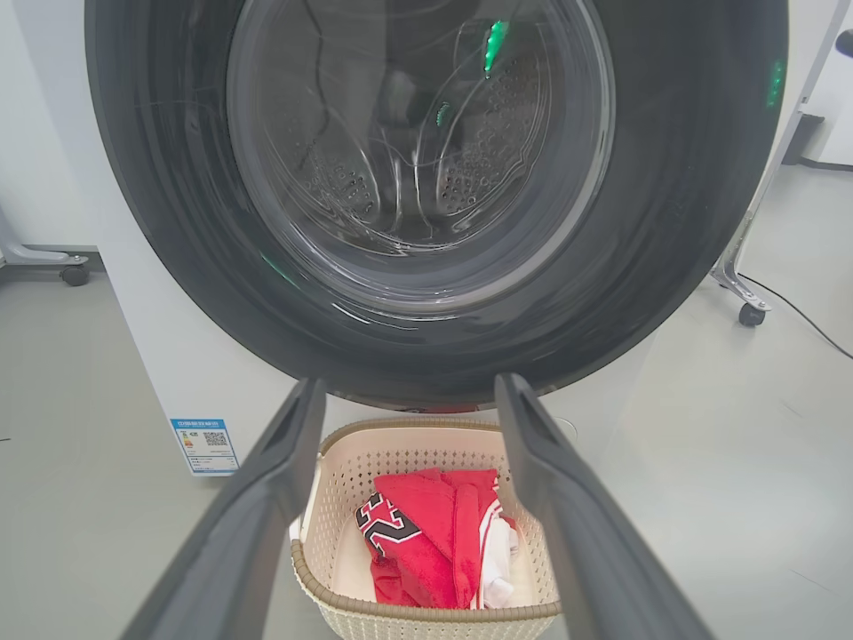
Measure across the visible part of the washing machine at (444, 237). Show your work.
Actual size ≈ 52.5 cm
Edges: (97, 237), (729, 237)
Size in pixels = 729 - 97 = 632 px
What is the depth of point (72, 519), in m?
0.450
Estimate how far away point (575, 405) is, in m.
0.516
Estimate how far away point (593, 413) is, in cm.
52.5
